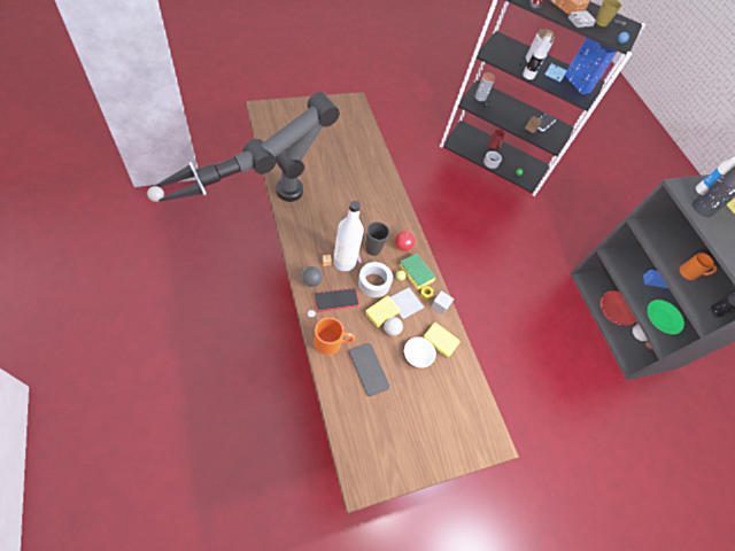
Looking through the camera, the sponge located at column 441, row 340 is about 4.7 ft away.
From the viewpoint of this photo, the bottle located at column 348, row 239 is 4.6 ft away.
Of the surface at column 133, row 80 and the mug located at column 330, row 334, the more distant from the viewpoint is the surface at column 133, row 80.
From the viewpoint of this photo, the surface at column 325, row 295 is 4.9 ft away.
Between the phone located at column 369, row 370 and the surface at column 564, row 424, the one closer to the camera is the phone located at column 369, row 370.
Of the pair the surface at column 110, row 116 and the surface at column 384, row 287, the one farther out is the surface at column 110, row 116.
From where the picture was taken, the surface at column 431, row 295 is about 5.0 ft away.
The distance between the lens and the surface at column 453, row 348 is 4.7 ft.
